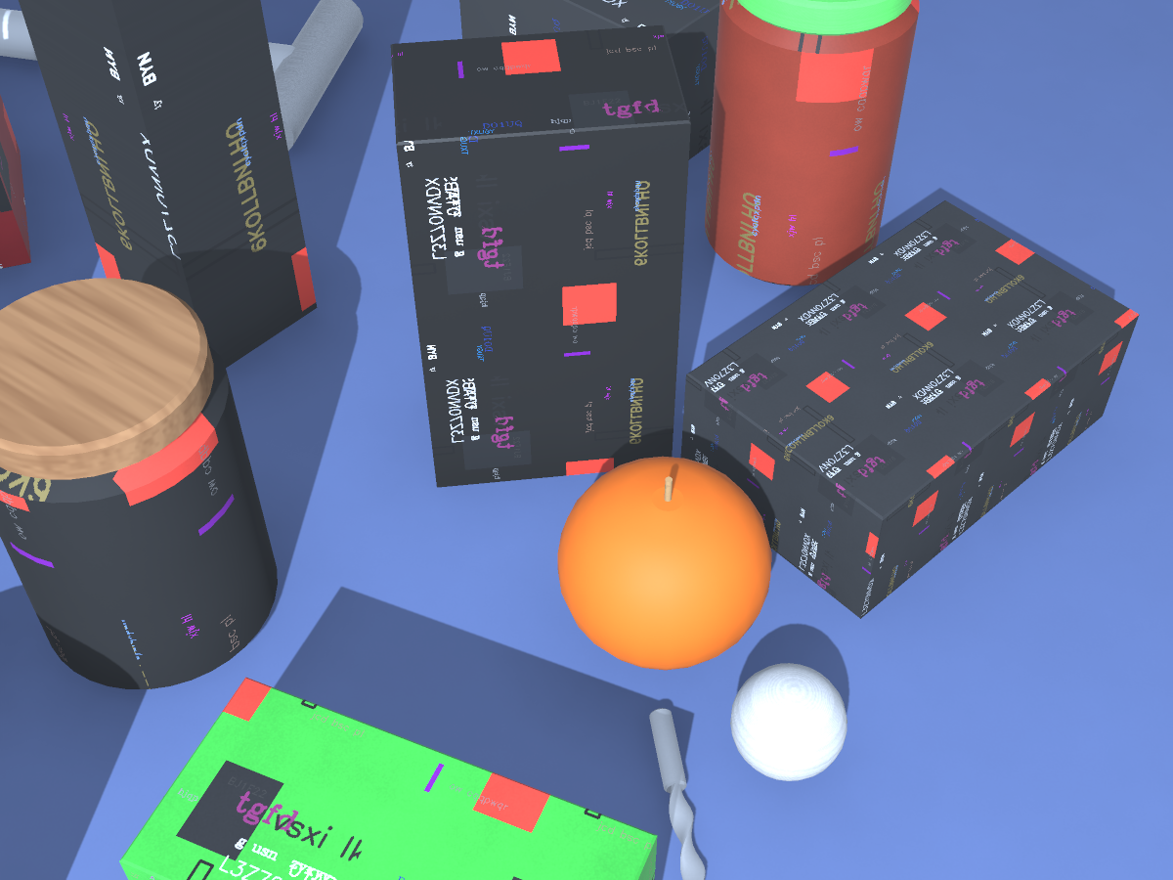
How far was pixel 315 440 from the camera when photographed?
634mm

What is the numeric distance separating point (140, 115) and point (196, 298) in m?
0.092

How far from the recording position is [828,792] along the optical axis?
522mm

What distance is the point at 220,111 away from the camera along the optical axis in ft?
1.919

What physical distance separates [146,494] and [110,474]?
0.042ft

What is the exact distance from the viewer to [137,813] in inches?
20.38

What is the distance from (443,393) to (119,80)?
16.5 cm

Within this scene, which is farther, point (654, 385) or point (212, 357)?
point (654, 385)

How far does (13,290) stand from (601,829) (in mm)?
421

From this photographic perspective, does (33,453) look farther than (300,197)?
No

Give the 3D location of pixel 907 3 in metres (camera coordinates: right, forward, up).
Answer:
(0.130, 0.607, 0.176)

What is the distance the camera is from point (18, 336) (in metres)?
0.488

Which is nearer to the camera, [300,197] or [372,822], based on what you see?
[372,822]

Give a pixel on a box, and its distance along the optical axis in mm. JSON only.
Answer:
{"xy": [905, 399], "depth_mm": 566}

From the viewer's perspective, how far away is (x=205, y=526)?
0.503 metres

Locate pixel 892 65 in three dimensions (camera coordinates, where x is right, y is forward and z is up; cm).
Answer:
(12.6, 61.7, 15.4)

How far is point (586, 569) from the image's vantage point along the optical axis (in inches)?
20.43

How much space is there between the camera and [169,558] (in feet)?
1.638
